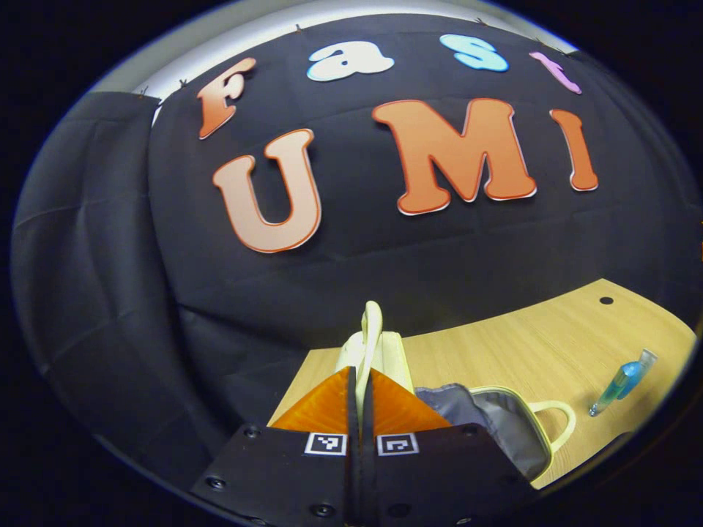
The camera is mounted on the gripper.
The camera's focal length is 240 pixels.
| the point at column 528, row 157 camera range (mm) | 370 |
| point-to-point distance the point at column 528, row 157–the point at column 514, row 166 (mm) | 56 |
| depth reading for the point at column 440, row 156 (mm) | 403 |
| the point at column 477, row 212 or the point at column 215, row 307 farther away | point at column 215, row 307 |
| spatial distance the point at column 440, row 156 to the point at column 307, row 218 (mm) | 310 |
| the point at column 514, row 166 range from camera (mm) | 385 |
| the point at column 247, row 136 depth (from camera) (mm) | 425 |
